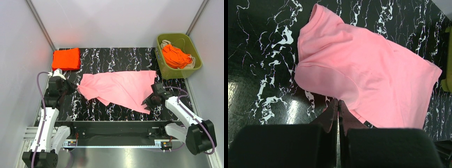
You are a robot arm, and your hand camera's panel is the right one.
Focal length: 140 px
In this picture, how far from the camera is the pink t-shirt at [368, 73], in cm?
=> Approximately 39.6 centimetres.
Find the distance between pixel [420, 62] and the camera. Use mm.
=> 522 millimetres from the camera.
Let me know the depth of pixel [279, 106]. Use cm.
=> Close to 28.8 centimetres.
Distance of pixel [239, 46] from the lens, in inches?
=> 10.0 inches, roughly.
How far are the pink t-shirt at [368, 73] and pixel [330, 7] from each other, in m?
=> Looks like 0.203 metres.
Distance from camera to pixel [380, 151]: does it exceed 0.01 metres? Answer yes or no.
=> yes
